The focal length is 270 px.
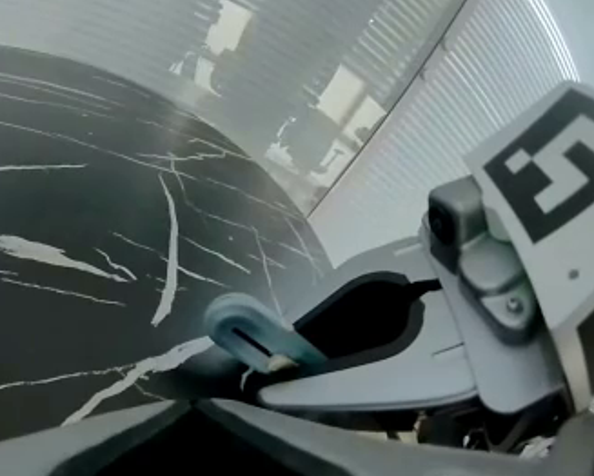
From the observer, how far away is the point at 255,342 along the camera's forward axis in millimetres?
126

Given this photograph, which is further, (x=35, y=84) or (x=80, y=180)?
(x=35, y=84)

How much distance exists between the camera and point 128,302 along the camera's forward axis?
0.410 feet

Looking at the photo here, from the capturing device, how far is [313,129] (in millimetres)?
720

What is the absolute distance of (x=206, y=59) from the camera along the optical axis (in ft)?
1.812

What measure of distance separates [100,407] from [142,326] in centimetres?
5.0

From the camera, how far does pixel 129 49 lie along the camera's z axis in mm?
481

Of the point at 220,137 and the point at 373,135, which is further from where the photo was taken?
the point at 373,135

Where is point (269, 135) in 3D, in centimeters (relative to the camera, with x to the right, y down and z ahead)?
(-5.9, -26.2, 69.6)

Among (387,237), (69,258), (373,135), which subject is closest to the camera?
(69,258)

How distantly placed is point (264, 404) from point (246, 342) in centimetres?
3.2

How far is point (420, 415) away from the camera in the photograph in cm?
10.3

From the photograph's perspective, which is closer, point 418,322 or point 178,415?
point 178,415

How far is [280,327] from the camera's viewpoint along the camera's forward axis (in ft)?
0.404

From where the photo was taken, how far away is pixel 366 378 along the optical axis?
0.109 meters

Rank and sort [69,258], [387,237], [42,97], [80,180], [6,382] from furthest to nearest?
[387,237] → [42,97] → [80,180] → [69,258] → [6,382]

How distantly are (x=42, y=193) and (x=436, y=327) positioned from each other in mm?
237

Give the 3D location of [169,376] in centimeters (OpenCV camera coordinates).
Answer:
(-5.8, 6.9, 11.2)

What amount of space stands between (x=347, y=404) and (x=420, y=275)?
0.070 metres

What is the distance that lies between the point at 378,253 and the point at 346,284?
27 millimetres

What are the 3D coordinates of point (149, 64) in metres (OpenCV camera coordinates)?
(-0.298, -0.411, 0.515)

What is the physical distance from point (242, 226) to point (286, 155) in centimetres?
49.5

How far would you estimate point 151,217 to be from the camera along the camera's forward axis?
194mm
